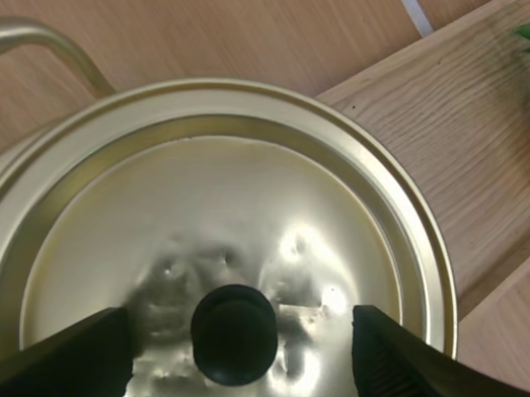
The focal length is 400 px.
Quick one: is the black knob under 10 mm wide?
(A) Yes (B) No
(B) No
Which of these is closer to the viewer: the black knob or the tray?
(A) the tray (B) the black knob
(B) the black knob
